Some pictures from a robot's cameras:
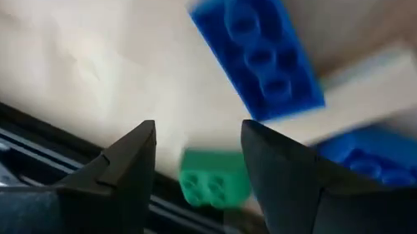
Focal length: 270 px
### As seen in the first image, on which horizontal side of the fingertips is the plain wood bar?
right

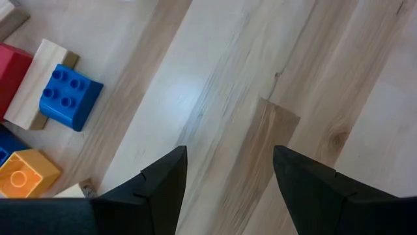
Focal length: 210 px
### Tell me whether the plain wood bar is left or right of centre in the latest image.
left

